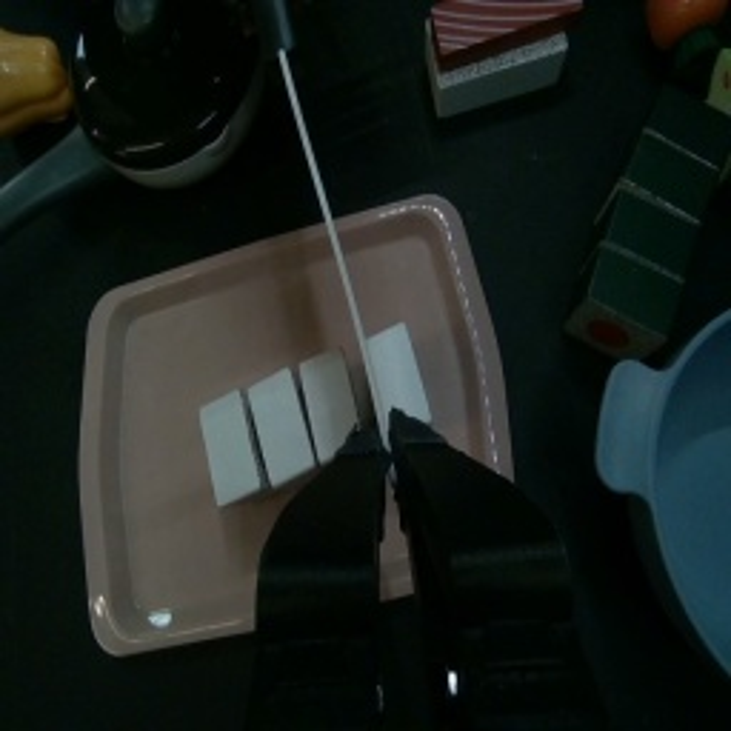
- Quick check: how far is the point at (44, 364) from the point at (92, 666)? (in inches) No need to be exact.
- 6in
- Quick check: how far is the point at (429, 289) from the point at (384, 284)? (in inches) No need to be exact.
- 1in
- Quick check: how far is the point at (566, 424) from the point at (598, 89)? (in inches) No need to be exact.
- 7in
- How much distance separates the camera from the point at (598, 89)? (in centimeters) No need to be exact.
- 28cm
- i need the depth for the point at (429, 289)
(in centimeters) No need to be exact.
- 26cm
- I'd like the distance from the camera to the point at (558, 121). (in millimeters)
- 279mm
